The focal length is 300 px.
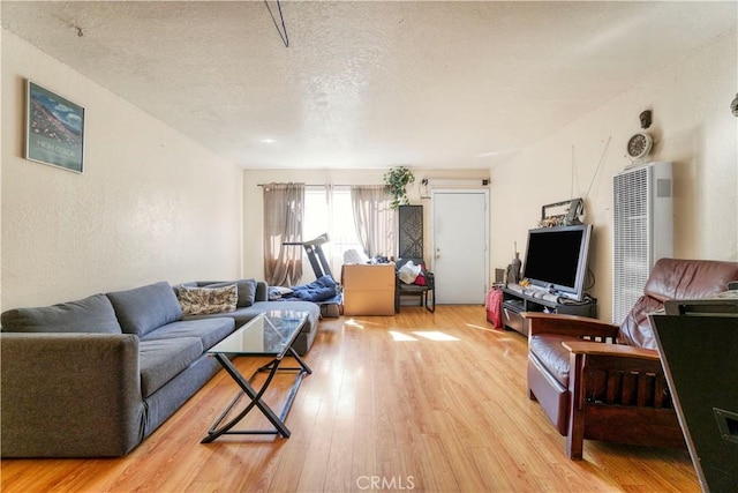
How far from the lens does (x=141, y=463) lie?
1553mm

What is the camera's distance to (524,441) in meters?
1.72

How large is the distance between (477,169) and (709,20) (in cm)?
371

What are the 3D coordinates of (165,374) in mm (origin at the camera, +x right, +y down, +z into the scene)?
(-1281, 805, 1885)

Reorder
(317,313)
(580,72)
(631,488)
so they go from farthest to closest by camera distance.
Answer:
(317,313), (580,72), (631,488)

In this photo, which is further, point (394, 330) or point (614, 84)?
point (394, 330)

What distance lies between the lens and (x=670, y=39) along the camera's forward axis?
189 cm

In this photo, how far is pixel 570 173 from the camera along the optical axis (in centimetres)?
331

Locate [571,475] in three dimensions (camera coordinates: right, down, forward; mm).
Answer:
(998, 1126, 1478)

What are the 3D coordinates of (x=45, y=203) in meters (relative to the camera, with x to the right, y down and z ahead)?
(-2.20, -0.29, 2.04)

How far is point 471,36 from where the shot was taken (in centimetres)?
185

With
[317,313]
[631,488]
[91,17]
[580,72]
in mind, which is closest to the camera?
[631,488]

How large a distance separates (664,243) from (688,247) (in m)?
0.13

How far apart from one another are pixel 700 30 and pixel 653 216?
1142mm

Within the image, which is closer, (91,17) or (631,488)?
(631,488)

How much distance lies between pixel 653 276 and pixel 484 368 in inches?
56.3

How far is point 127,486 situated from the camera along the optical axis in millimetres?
1406

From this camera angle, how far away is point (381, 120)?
3199 mm

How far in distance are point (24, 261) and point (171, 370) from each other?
3.78 ft

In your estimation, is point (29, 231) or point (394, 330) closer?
point (29, 231)

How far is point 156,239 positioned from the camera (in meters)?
3.15

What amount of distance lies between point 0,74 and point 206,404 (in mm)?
2410

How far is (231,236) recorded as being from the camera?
4.98m
